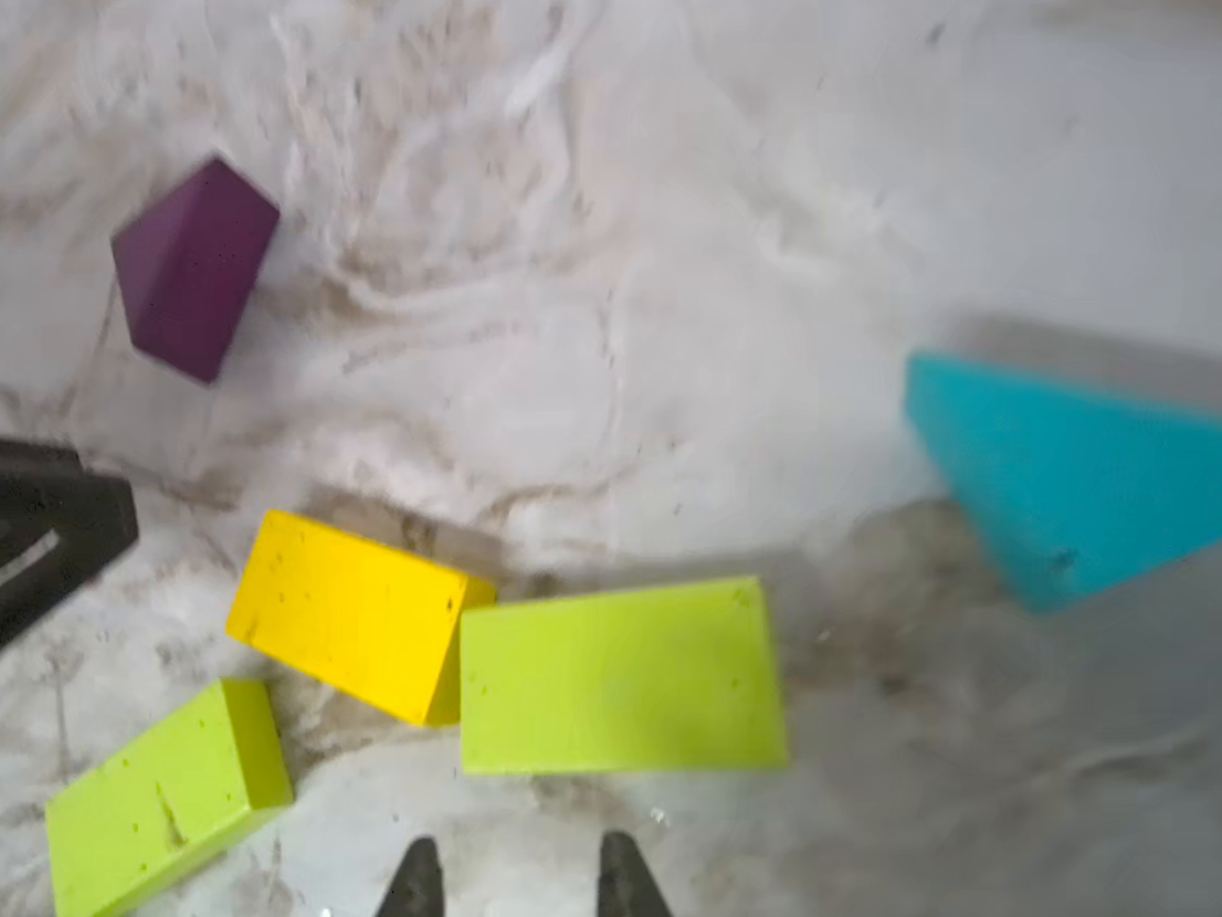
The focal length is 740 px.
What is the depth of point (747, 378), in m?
0.159
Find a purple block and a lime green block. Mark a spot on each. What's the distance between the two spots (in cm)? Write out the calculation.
Purple block: at (193, 248), depth ~ 20.8 cm
Lime green block: at (635, 681), depth ~ 13.6 cm
Offset across the image ~ 14.5 cm
Depth offset = 20.8 - 13.6 = 7.2 cm
Total distance = sqrt(offset across the image**2 + depth offset**2) = sqrt(14.5**2 + 7.2**2) = 16.2 cm
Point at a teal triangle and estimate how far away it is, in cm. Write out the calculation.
Position in the image: (1099, 487)
Edges: (1113, 584), (1154, 403)
Size in the image = sqrt((1154 - 1113)**2 + (584 - 403)**2) = 186 px
Real size ~ 2.5 cm
Depth = focal length * real size / size in the image = 740 * 2.5 / 186 = 9.9 cm
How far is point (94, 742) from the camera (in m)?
0.203
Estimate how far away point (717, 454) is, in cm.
15.7
